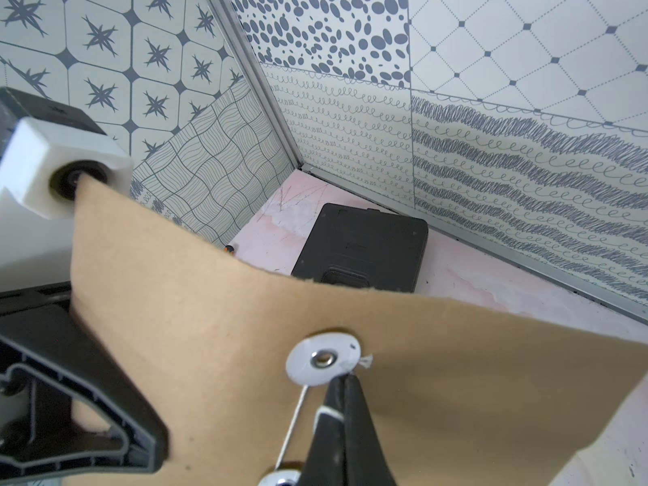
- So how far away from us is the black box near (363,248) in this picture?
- 52.0 centimetres or so.
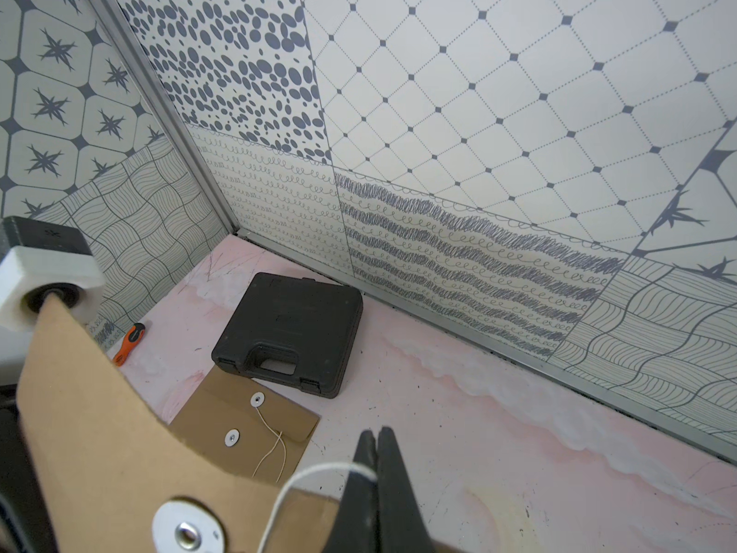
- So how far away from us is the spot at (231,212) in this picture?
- 81.3 centimetres or so.
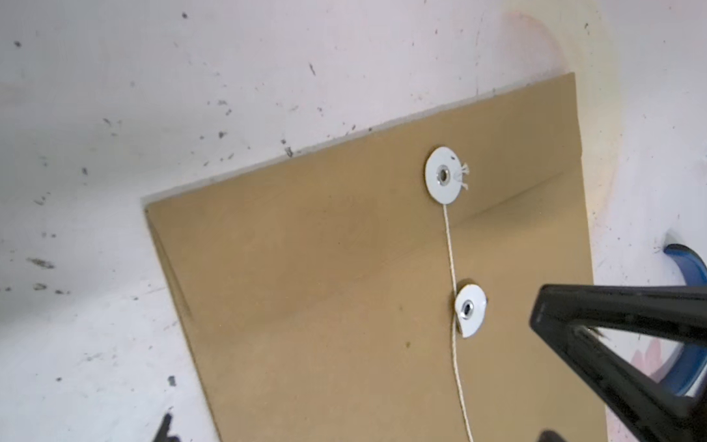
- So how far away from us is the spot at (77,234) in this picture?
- 12.1 centimetres or so.
